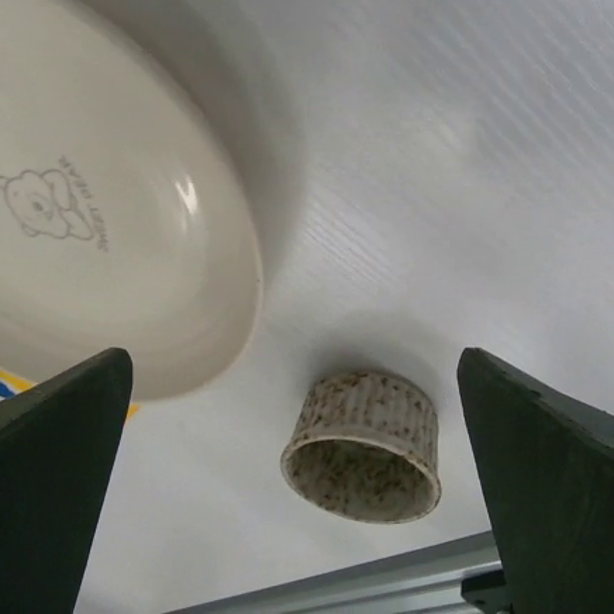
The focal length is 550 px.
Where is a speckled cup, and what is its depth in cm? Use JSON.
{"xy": [383, 476], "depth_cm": 27.7}
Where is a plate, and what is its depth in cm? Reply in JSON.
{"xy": [51, 206], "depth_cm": 23.0}
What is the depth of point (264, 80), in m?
0.173
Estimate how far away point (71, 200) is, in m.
0.225
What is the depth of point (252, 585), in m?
0.473
